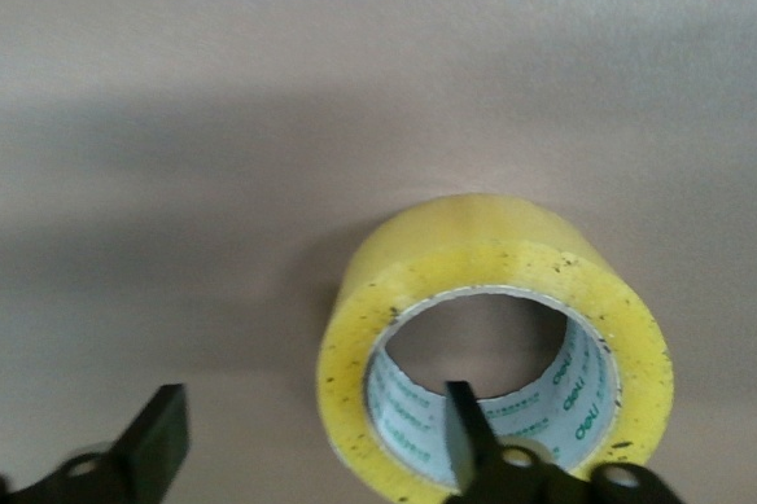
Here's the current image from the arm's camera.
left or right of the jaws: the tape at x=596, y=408 Hmm, right.
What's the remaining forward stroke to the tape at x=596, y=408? Estimated 6 mm.
